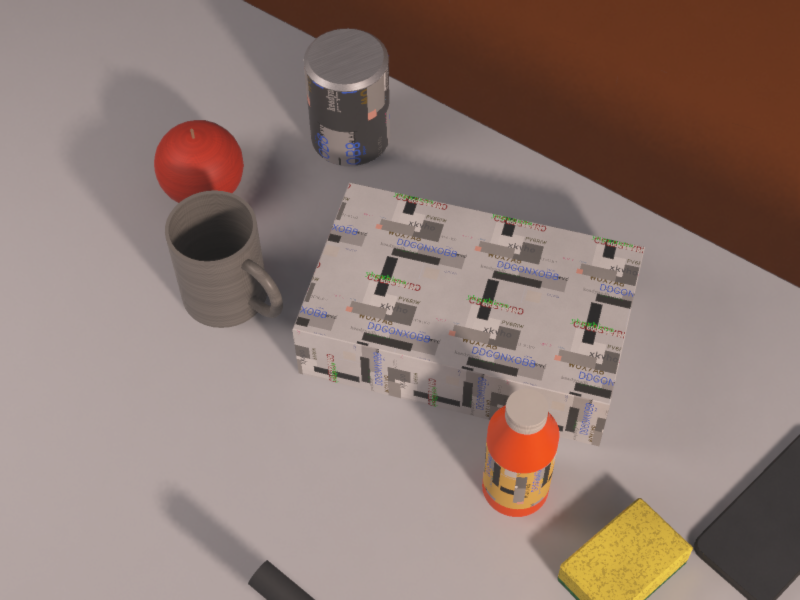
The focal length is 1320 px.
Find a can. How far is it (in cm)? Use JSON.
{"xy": [348, 96], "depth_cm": 113.8}
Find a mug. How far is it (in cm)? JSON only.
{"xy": [229, 278], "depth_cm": 107.0}
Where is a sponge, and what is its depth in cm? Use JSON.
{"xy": [626, 557], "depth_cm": 97.9}
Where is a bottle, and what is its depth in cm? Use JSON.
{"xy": [520, 454], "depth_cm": 94.9}
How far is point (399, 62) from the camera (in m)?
2.443
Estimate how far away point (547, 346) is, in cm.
103.1
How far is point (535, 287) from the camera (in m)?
1.062
